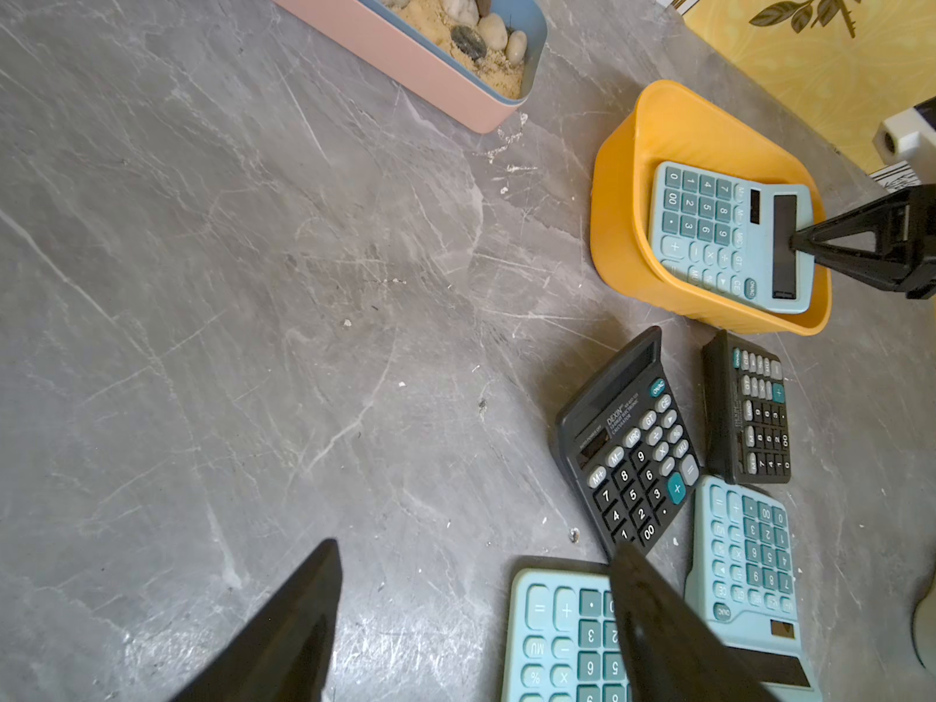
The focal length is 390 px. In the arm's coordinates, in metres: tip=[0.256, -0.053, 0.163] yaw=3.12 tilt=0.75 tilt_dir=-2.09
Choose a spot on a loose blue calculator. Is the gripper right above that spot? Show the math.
Loose blue calculator: at (561, 632)
Spot straight below the gripper: (363, 474)
Offset right in the picture ≈ 0.129 m
Offset up in the picture ≈ -0.098 m
Picture right, in the arm's axes = (cos(yaw), sin(yaw)) = (cos(3.12), sin(3.12)) = (-1.000, 0.022)
Picture up, in the arm's axes = (-sin(yaw), cos(yaw)) = (-0.022, -1.000)
Move = offset right × picture right + offset up × picture up = 0.129 × (-1.000, 0.022) + (-0.098) × (-0.022, -1.000) = (-0.127, 0.101) m
New position = tip + move = (0.256, -0.053) + (-0.127, 0.101) = (0.129, 0.048) m
Distance to move = √((-0.127)² + 0.101²) = 0.162 m
Lined up (within 0.02 m)? 0.162 ≥ 0.02, so no
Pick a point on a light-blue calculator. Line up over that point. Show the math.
Light-blue calculator: at (715, 230)
Spot straight below the gripper: (363, 474)
Offset right in the picture ≈ 0.307 m
Offset up in the picture ≈ 0.192 m
Picture right, in the arm's axes = (cos(yaw), sin(yaw)) = (cos(3.12), sin(3.12)) = (-1.000, 0.022)
Picture up, in the arm's axes = (-sin(yaw), cos(yaw)) = (-0.022, -1.000)
Move = offset right × picture right + offset up × picture up = 0.307 × (-1.000, 0.022) + 0.192 × (-0.022, -1.000) = (-0.311, -0.185) m
New position = tip + move = (0.256, -0.053) + (-0.311, -0.185) = (-0.055, -0.238) m
Distance to move = √((-0.311)² + (-0.185)²) = 0.362 m
Already lined up (within 0.02 m)? 0.362 ≥ 0.02, so no
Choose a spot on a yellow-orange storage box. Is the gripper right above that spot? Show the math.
Yellow-orange storage box: at (617, 202)
Spot straight below the gripper: (363, 474)
Offset right in the picture ≈ 0.175 m
Offset up in the picture ≈ 0.184 m
Picture right, in the arm's axes = (cos(yaw), sin(yaw)) = (cos(3.12), sin(3.12)) = (-1.000, 0.022)
Picture up, in the arm's axes = (-sin(yaw), cos(yaw)) = (-0.022, -1.000)
Move = offset right × picture right + offset up × picture up = 0.175 × (-1.000, 0.022) + 0.184 × (-0.022, -1.000) = (-0.179, -0.180) m
New position = tip + move = (0.256, -0.053) + (-0.179, -0.180) = (0.077, -0.233) m
Distance to move = √((-0.179)² + (-0.180)²) = 0.254 m
Lined up (within 0.02 m)? 0.254 ≥ 0.02, so no
